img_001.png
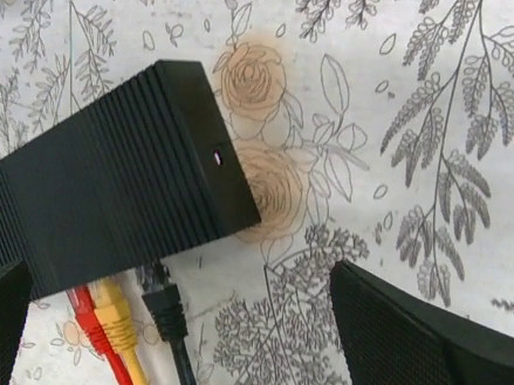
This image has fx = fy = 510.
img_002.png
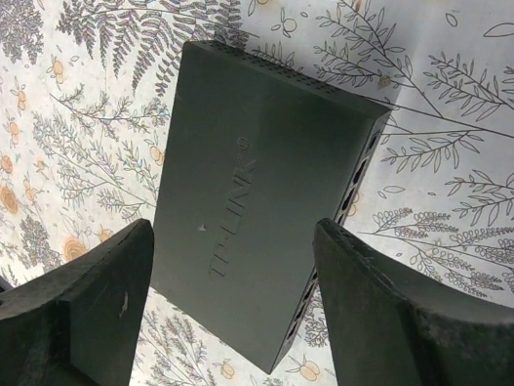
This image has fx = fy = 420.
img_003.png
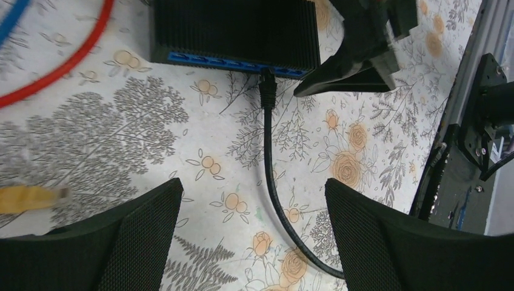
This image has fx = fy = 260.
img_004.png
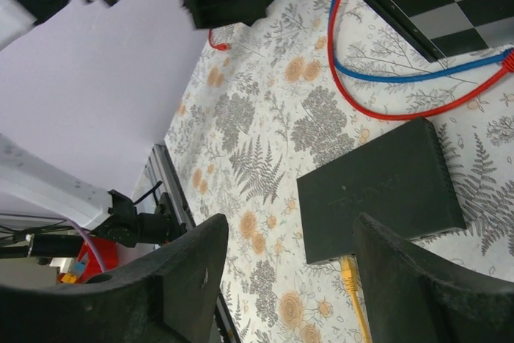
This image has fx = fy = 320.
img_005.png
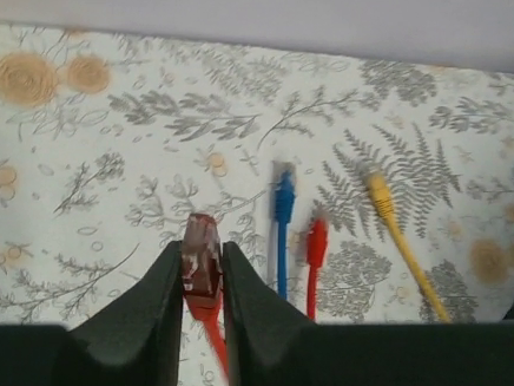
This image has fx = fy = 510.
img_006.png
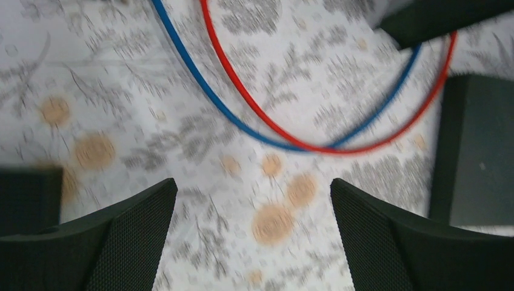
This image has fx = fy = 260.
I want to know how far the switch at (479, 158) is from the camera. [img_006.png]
About 10.4in from the camera.
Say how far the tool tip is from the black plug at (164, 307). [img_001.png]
approx 2.3in
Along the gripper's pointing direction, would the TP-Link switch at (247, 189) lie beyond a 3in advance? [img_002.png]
No
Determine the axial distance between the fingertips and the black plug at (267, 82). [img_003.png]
About 3.8in along the axis.
